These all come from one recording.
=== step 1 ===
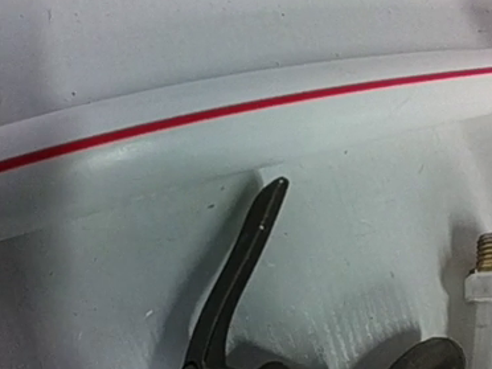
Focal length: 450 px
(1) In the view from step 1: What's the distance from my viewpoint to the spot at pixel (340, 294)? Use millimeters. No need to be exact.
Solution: Around 127 mm.
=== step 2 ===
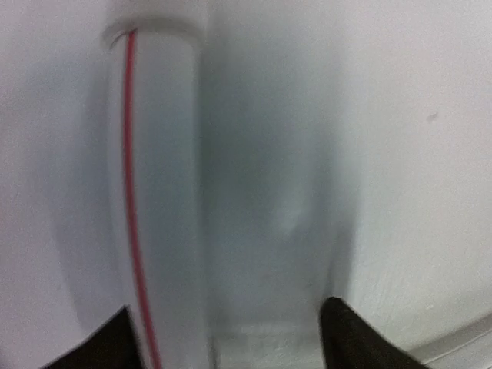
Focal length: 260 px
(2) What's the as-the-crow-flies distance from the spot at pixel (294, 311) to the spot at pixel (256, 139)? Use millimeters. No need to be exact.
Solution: Around 71 mm.
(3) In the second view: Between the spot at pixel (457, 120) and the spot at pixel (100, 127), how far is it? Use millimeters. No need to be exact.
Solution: Around 156 mm.
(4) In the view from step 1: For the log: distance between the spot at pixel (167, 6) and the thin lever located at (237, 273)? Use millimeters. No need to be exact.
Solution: Around 85 mm.
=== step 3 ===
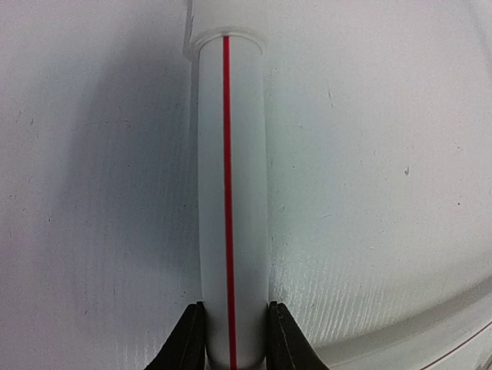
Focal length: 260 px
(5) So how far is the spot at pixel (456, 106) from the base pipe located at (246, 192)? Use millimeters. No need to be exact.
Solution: Around 177 mm.
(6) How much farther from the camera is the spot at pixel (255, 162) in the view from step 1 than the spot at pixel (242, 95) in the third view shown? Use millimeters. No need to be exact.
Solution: 30 mm.
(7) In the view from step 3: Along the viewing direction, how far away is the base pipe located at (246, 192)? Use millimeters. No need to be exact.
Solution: Around 83 mm.
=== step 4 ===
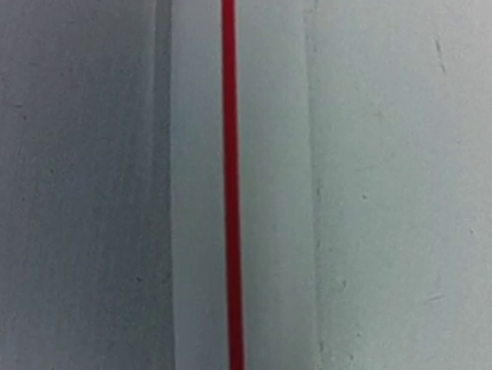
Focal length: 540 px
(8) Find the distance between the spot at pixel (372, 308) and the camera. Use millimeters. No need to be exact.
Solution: Around 114 mm.
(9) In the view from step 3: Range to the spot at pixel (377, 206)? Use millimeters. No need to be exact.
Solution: Around 123 mm.
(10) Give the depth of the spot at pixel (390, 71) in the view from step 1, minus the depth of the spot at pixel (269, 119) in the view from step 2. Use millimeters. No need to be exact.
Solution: 31 mm.
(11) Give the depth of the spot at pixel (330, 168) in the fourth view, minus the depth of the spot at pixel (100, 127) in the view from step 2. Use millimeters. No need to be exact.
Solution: 29 mm.
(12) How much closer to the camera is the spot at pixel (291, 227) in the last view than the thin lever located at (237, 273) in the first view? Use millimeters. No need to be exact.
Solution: 32 mm.
